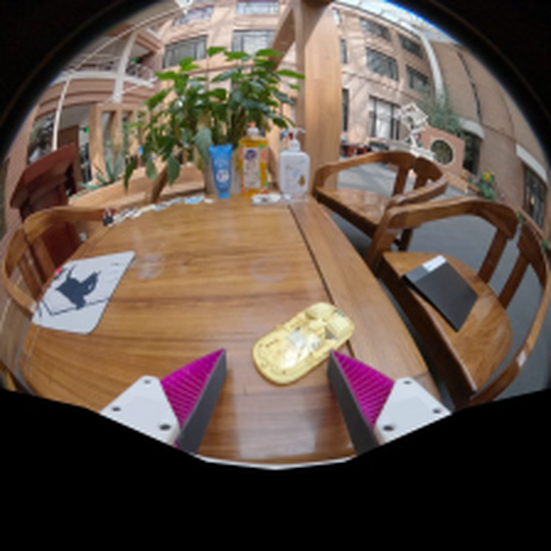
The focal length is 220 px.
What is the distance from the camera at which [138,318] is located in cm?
23.4

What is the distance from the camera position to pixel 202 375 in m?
0.12

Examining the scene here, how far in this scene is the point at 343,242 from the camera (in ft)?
1.24

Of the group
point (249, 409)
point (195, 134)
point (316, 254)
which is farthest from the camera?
point (195, 134)

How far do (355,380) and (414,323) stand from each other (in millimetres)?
527

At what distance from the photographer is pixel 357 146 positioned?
5.29 meters

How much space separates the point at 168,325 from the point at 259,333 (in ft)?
0.36

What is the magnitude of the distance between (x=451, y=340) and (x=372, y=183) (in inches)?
130.17

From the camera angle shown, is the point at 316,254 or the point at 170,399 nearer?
the point at 170,399

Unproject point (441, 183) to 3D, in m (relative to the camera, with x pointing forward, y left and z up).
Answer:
(0.750, -0.828, 0.458)

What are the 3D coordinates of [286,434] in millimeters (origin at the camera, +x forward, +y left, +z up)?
(139, -9, -130)

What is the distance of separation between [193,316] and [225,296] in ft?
0.16

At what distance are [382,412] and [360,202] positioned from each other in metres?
1.15

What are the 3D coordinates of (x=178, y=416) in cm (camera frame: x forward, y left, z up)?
(7.3, 4.4, -6.4)

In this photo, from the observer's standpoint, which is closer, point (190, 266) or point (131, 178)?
point (190, 266)

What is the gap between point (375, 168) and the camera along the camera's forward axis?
453.7cm

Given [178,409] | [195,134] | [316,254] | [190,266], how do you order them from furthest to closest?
[195,134] > [316,254] > [190,266] > [178,409]

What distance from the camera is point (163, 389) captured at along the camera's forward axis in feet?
0.29

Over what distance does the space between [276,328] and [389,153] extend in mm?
1491

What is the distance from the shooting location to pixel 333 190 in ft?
3.96

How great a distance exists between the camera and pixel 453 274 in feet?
1.82

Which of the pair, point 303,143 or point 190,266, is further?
point 303,143

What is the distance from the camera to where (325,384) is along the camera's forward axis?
0.18 meters
